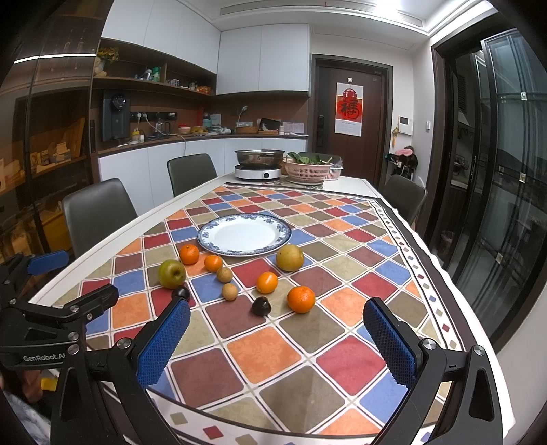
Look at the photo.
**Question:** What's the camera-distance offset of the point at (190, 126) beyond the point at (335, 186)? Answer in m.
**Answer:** 1.002 metres.

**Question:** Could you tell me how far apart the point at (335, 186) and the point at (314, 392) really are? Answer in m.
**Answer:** 0.988 metres.

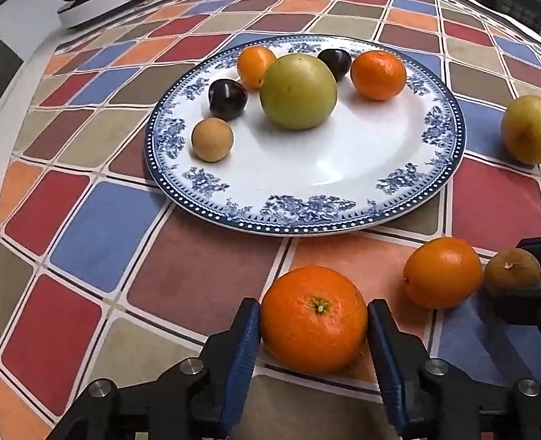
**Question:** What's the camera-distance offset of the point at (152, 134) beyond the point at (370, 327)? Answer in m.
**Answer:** 0.097 metres.

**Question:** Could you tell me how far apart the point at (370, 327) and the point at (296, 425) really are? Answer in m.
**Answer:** 0.051 metres.

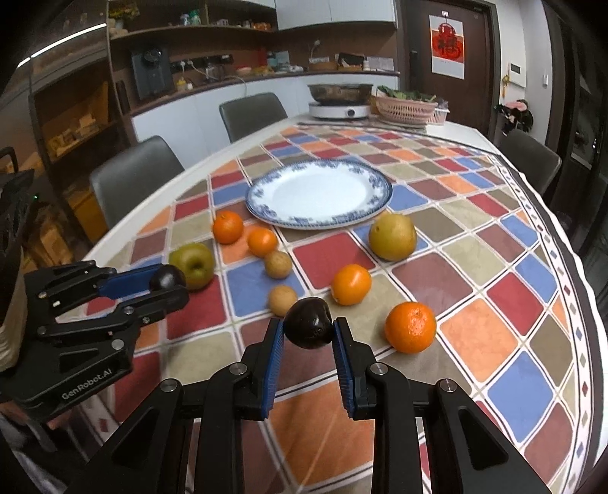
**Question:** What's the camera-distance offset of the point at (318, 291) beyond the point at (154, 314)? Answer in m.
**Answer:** 0.098 metres.

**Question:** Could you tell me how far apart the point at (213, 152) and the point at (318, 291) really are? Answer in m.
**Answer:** 1.241 metres.

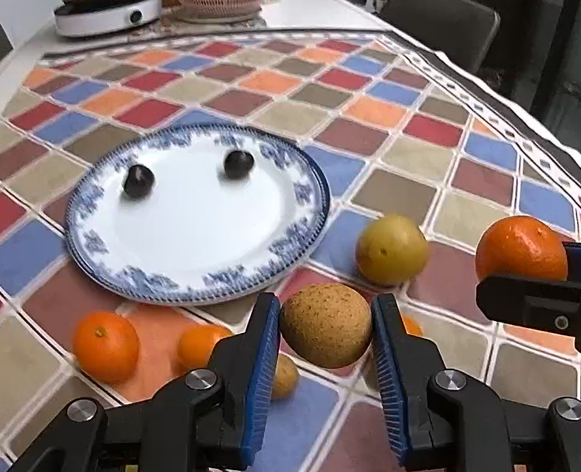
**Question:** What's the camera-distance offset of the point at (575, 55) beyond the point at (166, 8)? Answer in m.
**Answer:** 0.244 metres.

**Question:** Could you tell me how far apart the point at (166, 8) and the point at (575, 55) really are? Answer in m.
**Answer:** 1.383 metres.

